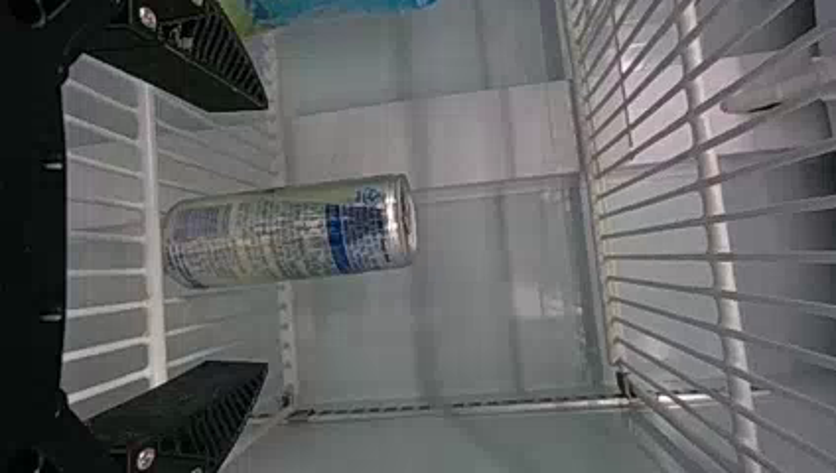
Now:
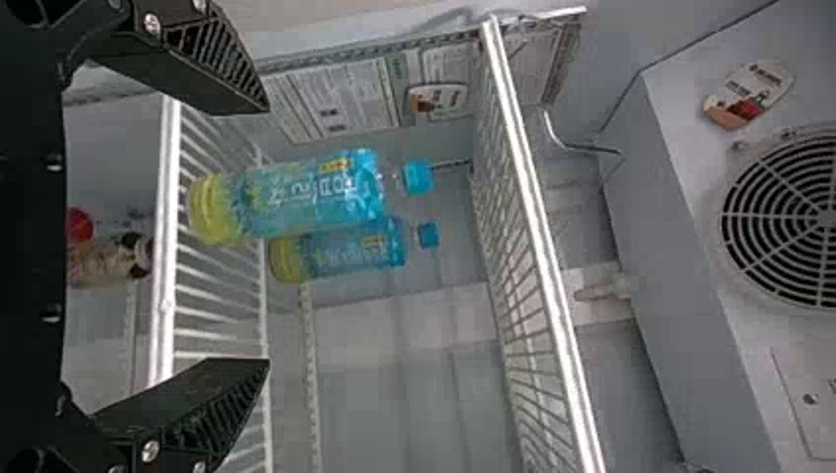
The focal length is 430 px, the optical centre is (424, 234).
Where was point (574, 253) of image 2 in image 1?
[721, 32]
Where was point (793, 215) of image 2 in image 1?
out of view
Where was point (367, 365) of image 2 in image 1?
hidden
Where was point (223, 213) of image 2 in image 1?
out of view
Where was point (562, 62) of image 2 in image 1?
out of view
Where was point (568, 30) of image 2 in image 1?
out of view
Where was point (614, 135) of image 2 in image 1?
out of view
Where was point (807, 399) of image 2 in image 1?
out of view
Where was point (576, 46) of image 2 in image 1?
out of view
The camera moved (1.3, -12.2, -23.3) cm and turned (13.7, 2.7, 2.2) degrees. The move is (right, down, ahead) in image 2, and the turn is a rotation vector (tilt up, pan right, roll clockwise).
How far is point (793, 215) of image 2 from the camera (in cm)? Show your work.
In image 1: out of view, so can't triangulate
Estimated depth: about 39.5 cm
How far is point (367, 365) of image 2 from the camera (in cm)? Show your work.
In image 1: hidden, so can't triangulate
Estimated depth: about 62.3 cm
